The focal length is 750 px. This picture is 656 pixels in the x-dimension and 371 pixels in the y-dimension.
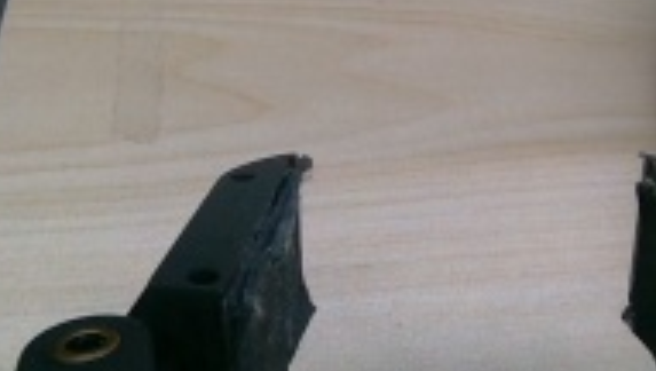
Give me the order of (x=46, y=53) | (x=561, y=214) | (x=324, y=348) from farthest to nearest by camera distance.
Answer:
(x=46, y=53), (x=561, y=214), (x=324, y=348)

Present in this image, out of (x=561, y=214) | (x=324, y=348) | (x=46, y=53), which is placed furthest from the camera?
(x=46, y=53)

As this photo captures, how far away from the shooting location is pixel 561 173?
0.525 ft

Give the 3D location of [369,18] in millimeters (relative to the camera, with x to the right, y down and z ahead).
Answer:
(11, -43, 190)

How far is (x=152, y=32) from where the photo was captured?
183 millimetres

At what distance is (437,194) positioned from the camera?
6.10 inches

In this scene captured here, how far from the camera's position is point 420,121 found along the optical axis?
6.60 inches

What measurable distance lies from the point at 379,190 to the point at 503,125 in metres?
0.036

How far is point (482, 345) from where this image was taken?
13.3cm

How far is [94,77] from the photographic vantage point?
0.173 meters

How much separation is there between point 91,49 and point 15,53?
0.016m

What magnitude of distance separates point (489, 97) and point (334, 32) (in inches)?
1.66

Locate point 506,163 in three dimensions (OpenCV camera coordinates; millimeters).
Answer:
(40, -5, 161)

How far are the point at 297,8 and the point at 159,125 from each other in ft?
0.166

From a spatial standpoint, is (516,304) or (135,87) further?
(135,87)

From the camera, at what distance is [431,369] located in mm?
130

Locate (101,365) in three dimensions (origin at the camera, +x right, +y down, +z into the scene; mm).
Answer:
(-19, 15, 66)

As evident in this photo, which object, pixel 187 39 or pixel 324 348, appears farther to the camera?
pixel 187 39

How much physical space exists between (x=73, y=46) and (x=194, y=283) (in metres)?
0.122

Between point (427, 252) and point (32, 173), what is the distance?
80mm

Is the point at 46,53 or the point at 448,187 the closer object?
the point at 448,187

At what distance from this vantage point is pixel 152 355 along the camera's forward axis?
2.67 inches

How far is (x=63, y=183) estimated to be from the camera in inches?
6.04
